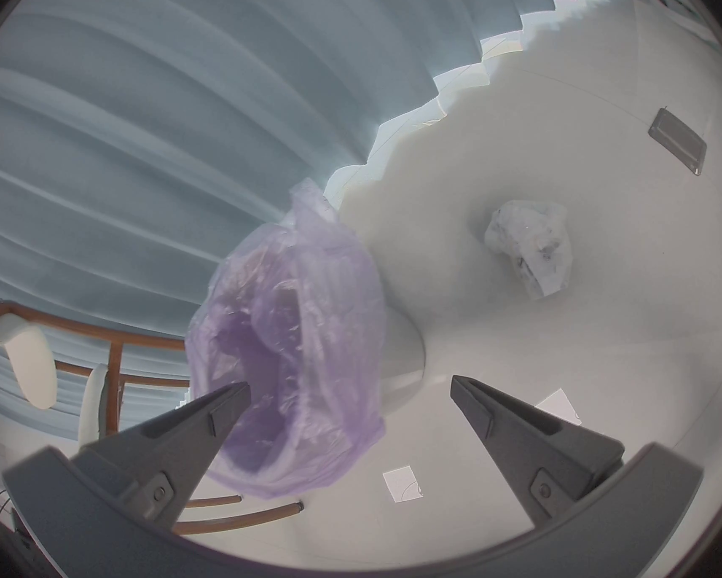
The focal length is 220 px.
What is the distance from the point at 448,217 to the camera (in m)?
0.340

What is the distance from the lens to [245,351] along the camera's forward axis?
8.54 inches

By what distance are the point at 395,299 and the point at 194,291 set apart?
21.73 inches

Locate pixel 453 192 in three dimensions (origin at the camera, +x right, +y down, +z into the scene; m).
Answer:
(0.163, -0.165, 0.343)

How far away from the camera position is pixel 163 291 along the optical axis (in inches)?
17.89

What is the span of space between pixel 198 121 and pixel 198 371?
0.433m

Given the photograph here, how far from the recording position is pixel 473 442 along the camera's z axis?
9.39 inches

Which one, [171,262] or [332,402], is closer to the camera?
[332,402]

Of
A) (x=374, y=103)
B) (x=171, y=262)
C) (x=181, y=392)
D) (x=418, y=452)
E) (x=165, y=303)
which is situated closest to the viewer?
(x=418, y=452)

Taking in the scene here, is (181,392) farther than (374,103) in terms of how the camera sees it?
Yes

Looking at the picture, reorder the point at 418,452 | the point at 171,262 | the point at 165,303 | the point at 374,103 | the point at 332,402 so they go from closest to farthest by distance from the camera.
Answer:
the point at 332,402 → the point at 418,452 → the point at 374,103 → the point at 171,262 → the point at 165,303

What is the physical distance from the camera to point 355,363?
0.114 meters

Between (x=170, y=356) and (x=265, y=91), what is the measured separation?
0.905 m

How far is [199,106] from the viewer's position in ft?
0.879

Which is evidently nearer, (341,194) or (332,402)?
(332,402)

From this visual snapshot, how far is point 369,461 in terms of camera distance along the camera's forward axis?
32.0 cm

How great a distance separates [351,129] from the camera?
1.295 ft

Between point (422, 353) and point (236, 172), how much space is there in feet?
1.547

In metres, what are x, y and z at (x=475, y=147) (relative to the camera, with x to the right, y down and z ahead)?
(0.213, -0.256, 0.328)

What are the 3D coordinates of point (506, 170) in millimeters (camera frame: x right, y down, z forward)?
(241, -190, 287)

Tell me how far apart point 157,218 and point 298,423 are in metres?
0.525

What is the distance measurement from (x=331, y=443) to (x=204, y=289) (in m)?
0.627

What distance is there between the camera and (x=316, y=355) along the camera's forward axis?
4.31 inches
